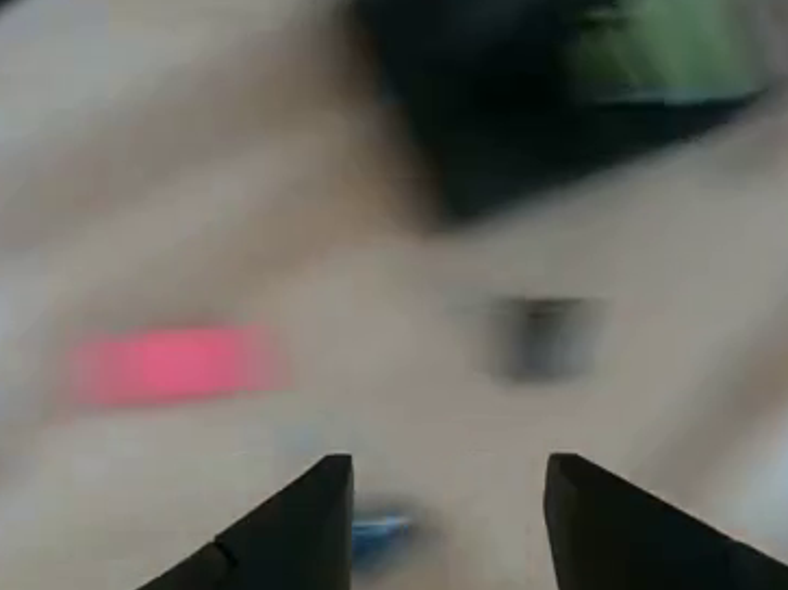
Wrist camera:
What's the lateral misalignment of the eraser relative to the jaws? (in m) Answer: left by 0.080 m
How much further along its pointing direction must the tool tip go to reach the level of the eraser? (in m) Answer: 0.111 m
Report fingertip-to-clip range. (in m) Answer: 0.177 m
